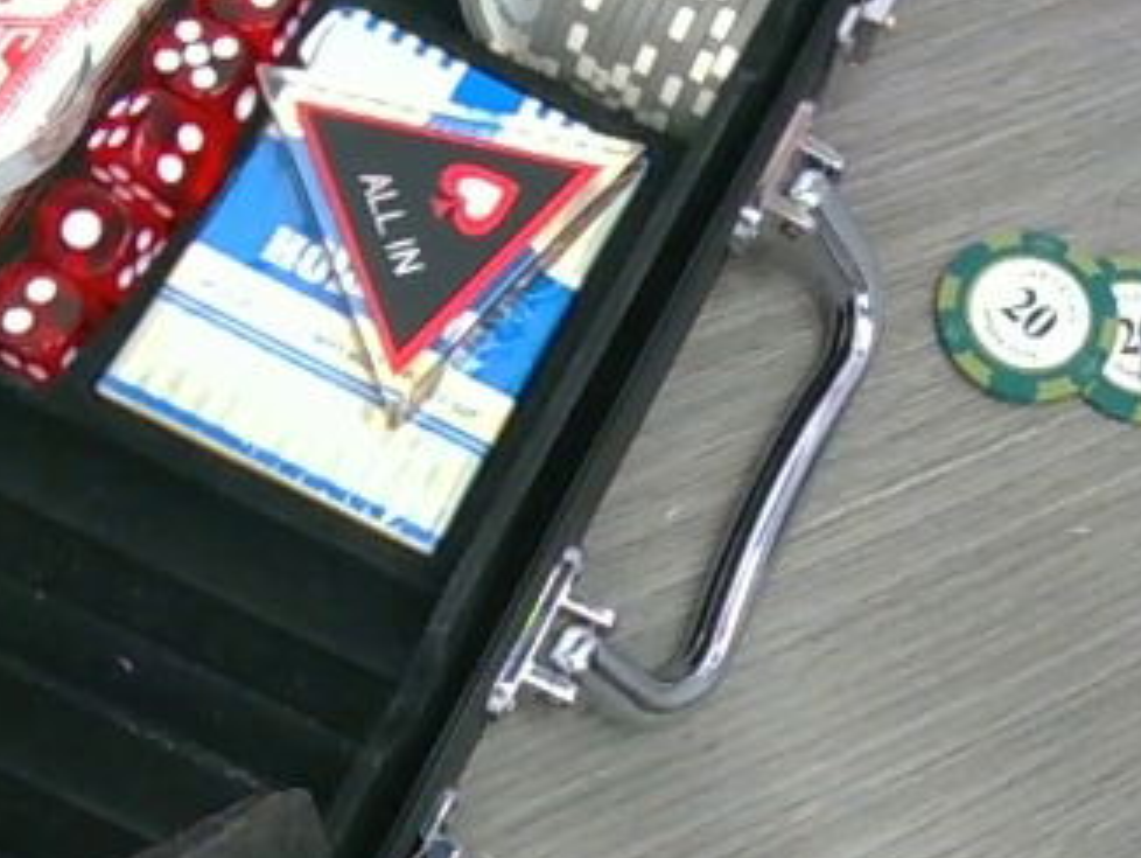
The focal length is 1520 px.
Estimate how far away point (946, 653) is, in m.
0.311
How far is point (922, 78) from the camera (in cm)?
34.3
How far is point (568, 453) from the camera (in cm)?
26.6
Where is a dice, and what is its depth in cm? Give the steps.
Location: (26, 330)
Opposite edges: (6, 370), (56, 269)
Span in the image = √((56 − 6)² + (370 − 269)²) = 113 px
Real span ≈ 2.0 cm
Depth = focal length × real span / span in the image = 1520 × 2.0 / 113 = 26.9 cm
